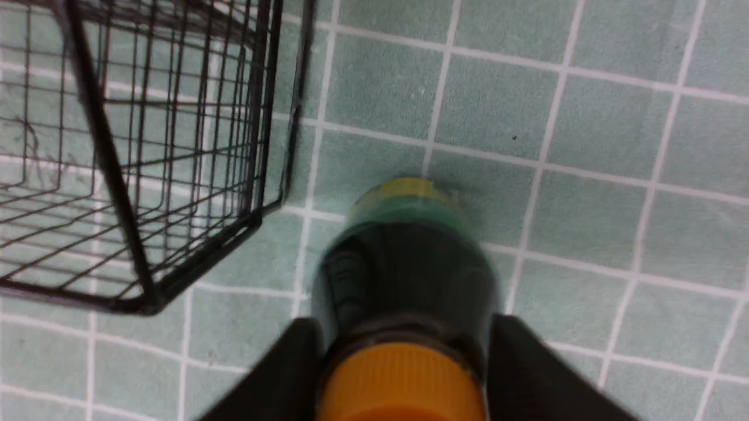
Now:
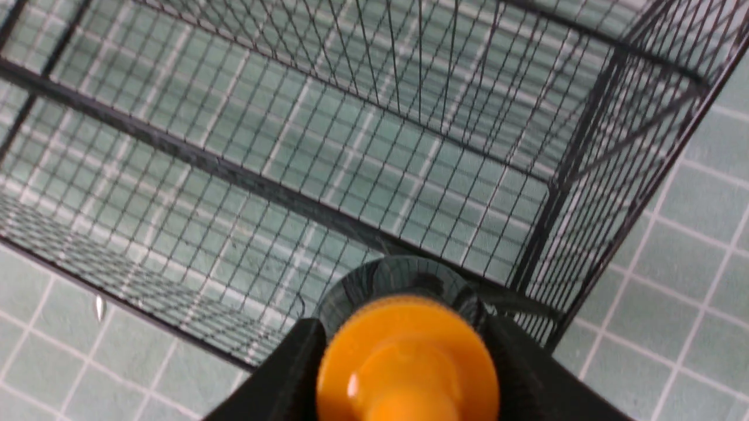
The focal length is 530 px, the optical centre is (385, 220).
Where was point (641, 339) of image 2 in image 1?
[494, 50]
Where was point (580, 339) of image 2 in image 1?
[410, 75]
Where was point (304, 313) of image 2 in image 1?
[40, 148]
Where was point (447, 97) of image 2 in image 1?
out of view
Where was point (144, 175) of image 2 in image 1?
out of view
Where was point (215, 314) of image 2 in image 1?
out of view
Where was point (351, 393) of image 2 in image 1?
moved
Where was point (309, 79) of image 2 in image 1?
out of view
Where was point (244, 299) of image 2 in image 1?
out of view
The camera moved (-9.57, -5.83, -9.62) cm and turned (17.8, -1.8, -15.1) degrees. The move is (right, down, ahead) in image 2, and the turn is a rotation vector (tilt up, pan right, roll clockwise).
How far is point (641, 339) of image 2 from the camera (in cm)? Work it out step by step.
Match in image 1: (494, 50)
Lens distortion: small
Corrected for the turn = (494, 50) rotated by (-17.8, 1.8, 15.1) degrees = (525, 253)
Disparity in x = 525 − 641 = -116 px
Pixels from centre = 525 − 385 = 140 px
Depth = (focal length × move right − pixels from centre × move ahead) / disparity = (530 × (-9.57) − 140 × (-9.62)) / (-116) = (-5072.1 − (-1346.8)) / (-116) = -3725.3 / (-116) = 32.1 cm
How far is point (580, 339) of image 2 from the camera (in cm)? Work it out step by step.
Match in image 1: (410, 75)
Lens distortion: small
Corrected for the turn = (410, 75) rotated by (-17.8, 1.8, 15.1) degrees = (440, 254)
Disparity in x = 440 − 580 = -140 px
Pixels from centre = 440 − 385 = 55 px
Depth = (focal length × move right − pixels from centre × move ahead) / disparity = (530 × (-9.57) − 55 × (-9.62)) / (-140) = (-5072.1 − (-529.1)) / (-140) = -4543 / (-140) = 32.5 cm
